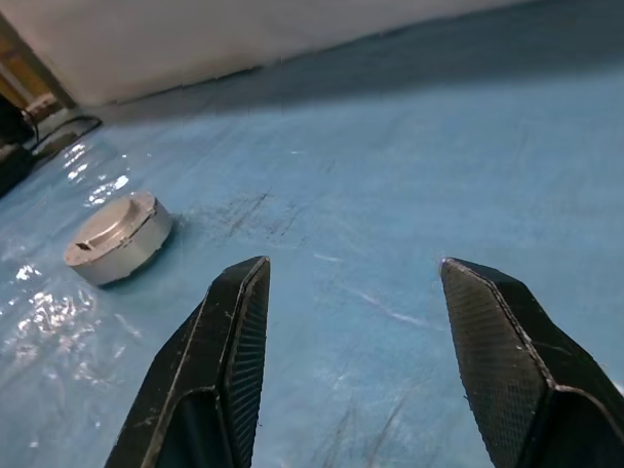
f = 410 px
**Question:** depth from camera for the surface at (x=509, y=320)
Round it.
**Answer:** Looks like 7 centimeters.

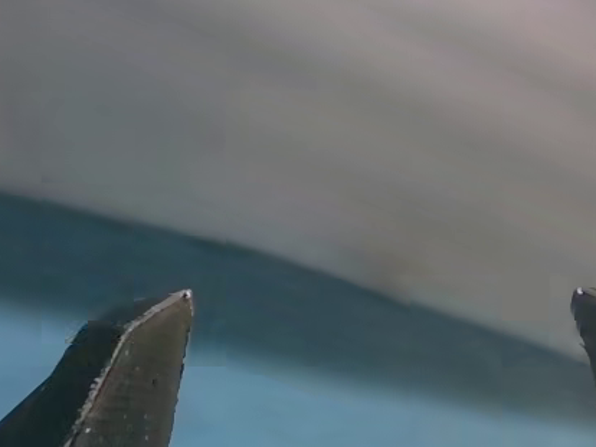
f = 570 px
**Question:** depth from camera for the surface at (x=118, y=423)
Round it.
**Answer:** Looks like 7 centimeters.

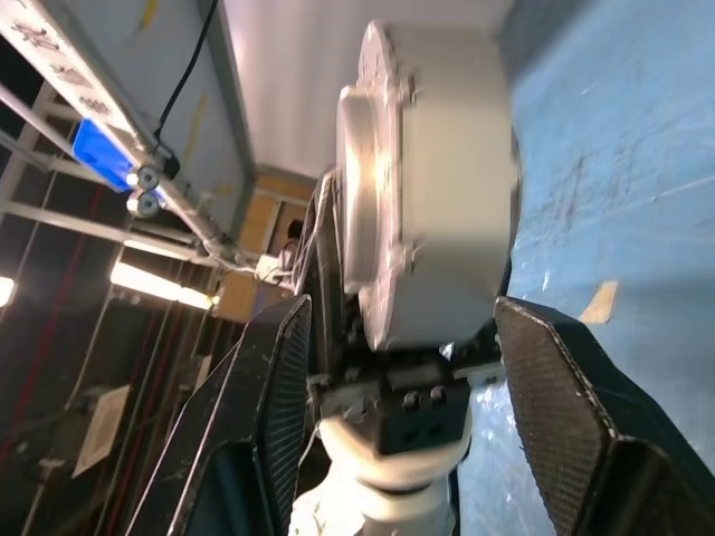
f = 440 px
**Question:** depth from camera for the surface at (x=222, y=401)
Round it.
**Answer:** Looks like 7 centimeters.

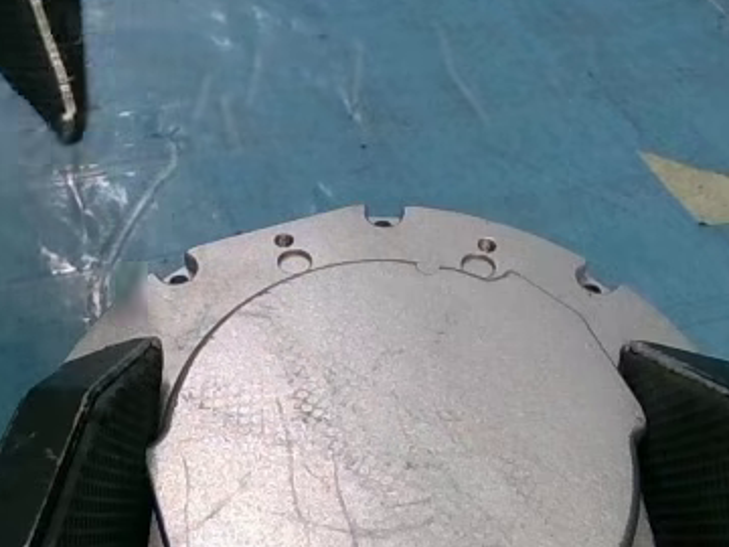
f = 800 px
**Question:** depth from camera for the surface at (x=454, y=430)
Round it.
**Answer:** Looks like 9 centimeters.

